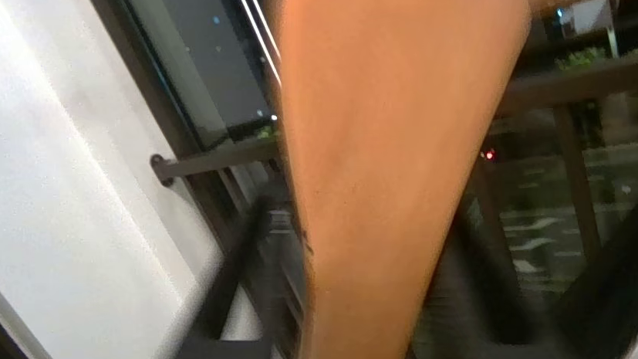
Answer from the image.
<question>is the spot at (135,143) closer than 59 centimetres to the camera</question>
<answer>no</answer>
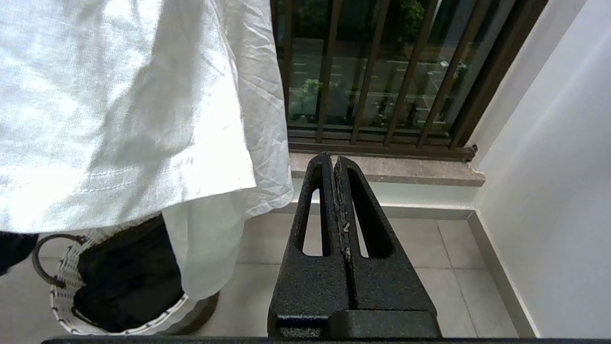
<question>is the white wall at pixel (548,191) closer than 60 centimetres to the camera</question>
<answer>no</answer>
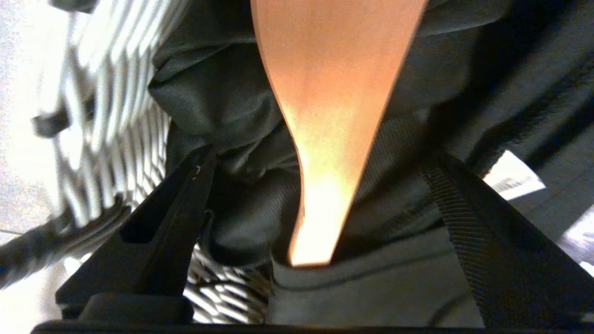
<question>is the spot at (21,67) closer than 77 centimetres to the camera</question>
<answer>yes</answer>
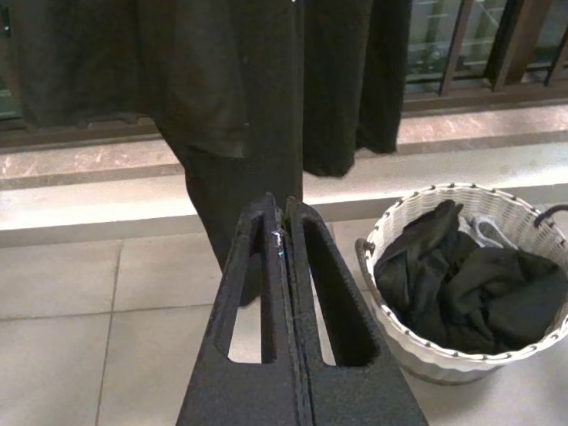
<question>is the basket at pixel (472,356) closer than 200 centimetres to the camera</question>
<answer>yes</answer>
